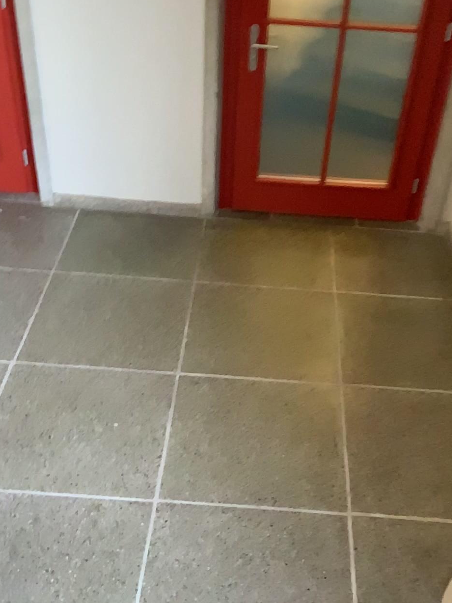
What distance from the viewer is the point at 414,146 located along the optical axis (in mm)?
4119

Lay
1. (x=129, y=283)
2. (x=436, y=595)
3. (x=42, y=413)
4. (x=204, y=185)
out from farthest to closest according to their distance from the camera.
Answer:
(x=204, y=185) > (x=129, y=283) > (x=42, y=413) > (x=436, y=595)

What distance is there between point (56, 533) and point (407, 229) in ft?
8.65

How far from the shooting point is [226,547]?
2.72 metres

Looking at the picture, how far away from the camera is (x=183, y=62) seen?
12.8 feet

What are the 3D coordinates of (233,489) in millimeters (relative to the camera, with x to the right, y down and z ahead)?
(30, 715, 2910)

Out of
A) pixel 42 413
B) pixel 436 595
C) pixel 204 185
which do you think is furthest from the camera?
pixel 204 185

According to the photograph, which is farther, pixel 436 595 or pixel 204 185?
pixel 204 185

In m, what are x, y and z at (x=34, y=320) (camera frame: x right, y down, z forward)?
(-0.90, 0.09, 3.63)

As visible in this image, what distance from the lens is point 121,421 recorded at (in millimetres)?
3163

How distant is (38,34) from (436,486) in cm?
286

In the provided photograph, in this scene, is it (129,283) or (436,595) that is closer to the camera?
(436,595)

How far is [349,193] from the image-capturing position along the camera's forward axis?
173 inches

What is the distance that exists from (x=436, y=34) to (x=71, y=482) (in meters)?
2.70

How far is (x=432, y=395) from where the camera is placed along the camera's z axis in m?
3.32

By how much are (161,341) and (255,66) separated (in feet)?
4.99

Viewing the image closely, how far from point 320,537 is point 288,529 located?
120 mm

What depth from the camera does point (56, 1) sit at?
12.3ft

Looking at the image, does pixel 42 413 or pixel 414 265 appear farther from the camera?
pixel 414 265

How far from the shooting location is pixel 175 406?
3.24 meters

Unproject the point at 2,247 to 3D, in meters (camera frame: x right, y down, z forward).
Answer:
(-1.18, -0.29, 4.09)

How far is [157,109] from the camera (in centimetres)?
407

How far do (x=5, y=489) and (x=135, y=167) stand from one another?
2.05 meters
